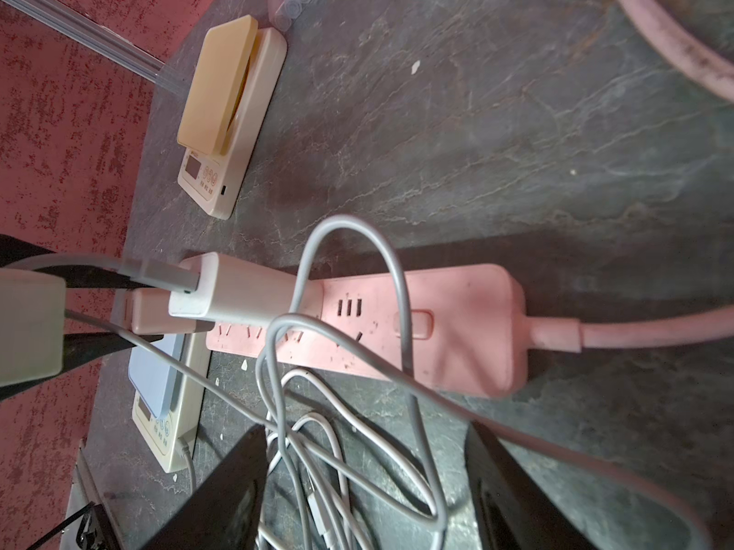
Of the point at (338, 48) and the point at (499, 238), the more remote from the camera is the point at (338, 48).
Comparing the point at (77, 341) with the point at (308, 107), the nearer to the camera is the point at (77, 341).
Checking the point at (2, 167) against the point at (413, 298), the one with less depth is the point at (413, 298).
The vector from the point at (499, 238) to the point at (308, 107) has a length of nineteen centimetres.
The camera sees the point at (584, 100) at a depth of twelve centimetres.
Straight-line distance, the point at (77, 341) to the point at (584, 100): twenty-six centimetres.
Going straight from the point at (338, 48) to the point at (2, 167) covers sixty-five centimetres.
